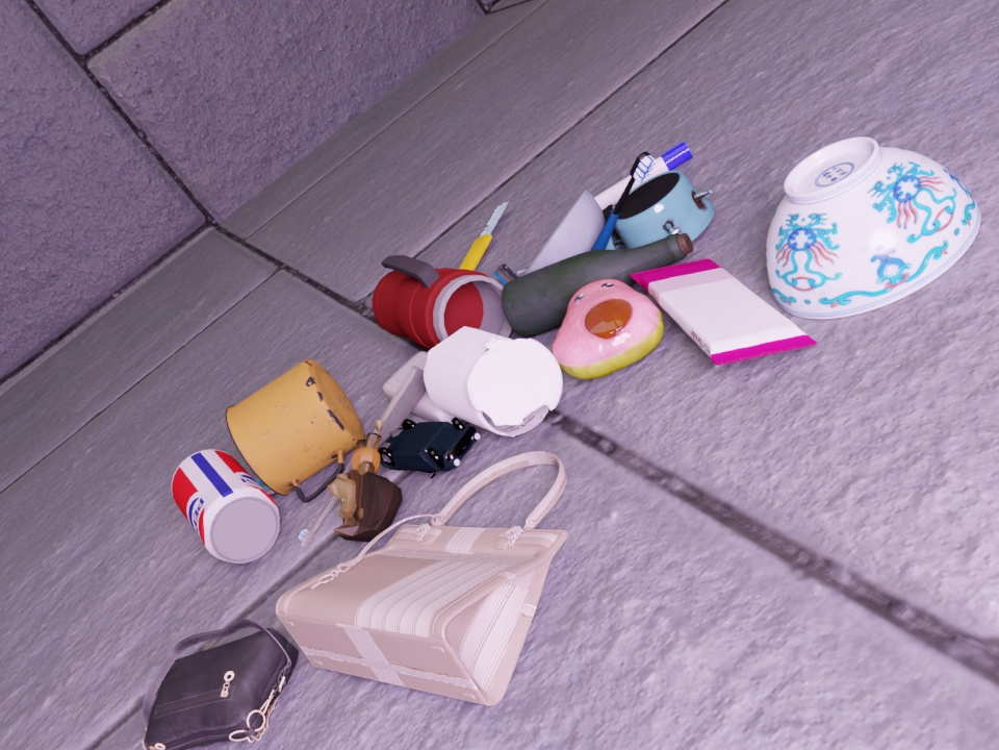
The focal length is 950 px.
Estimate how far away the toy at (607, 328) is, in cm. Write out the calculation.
Edge pixels: (557, 332), (663, 331)
Real size across the line of sight ≈ 8.5 cm
Size in the image = √((663 − 557)² + (332 − 331)²) = 106 px
Distance = focal length × real size ÷ size in the image = 950 × 8.5 ÷ 106 = 76.2 cm
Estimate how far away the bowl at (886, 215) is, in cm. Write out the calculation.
Edge pixels: (769, 226), (979, 226)
Real size across the line of sight ≈ 14.4 cm
Size in the image = 979 − 769 = 210 px
Distance = focal length × real size ÷ size in the image = 950 × 14.4 ÷ 210 = 65.1 cm
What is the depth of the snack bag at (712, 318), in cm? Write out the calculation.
Edge pixels: (631, 276), (814, 343)
Real size across the line of sight ≈ 14.4 cm
Size in the image = √((814 − 631)² + (343 − 276)²) = 195 px
Distance = focal length × real size ÷ size in the image = 950 × 14.4 ÷ 195 = 70.2 cm
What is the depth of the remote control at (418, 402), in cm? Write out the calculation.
Edge pixels: (418, 351), (446, 421)
Real size across the line of sight ≈ 7.1 cm
Size in the image = √((446 − 418)² + (421 − 351)²) = 75 px
Distance = focal length × real size ÷ size in the image = 950 × 7.1 ÷ 75 = 89.9 cm
